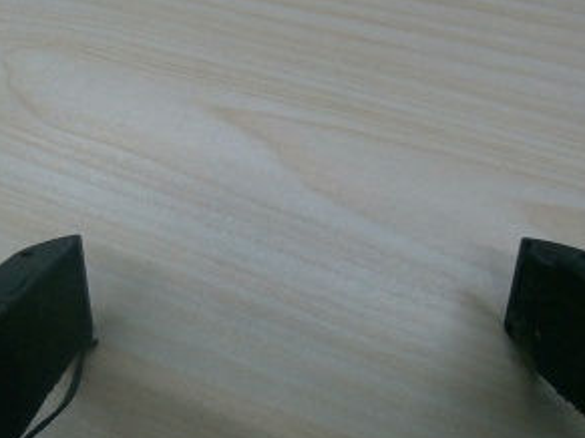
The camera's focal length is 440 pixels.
What's the camera depth reading for the spot at pixel (x=224, y=378) in centimetres? Just the number.
9.1

Give me the depth of the spot at pixel (x=65, y=145). Answer in centimetres. Just the number.
11.6

How far off is the spot at pixel (x=581, y=320) from whoever took this picture in centimetres? Just the number.
7.0

What's the camera depth reading for the spot at pixel (x=276, y=179) in centimetres? Just the number.
11.5

